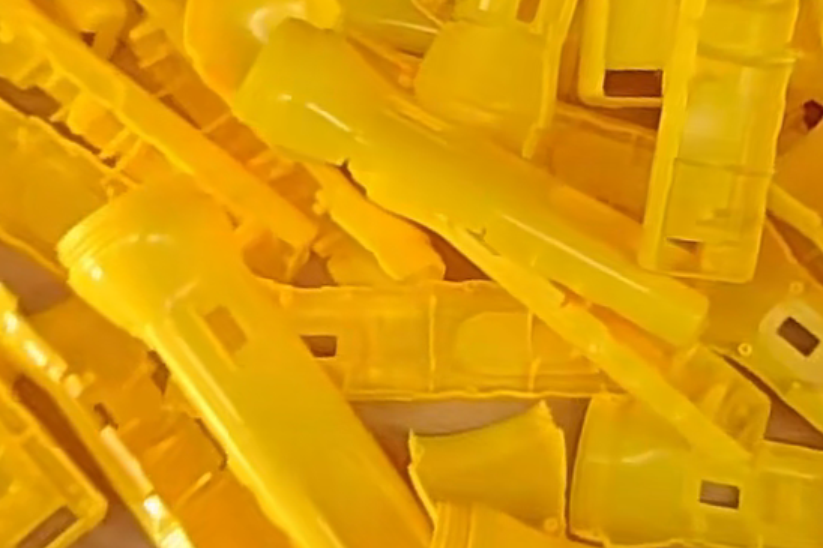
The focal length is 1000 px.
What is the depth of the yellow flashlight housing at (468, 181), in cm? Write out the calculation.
Endpoints: (253, 62), (703, 318)
True size ≈ 16.6 cm
Apparent size = √((703 − 253)² + (318 − 62)²) = 518 px
Depth = focal length × true size / apparent size = 1000 × 16.6 / 518 = 32.0 cm
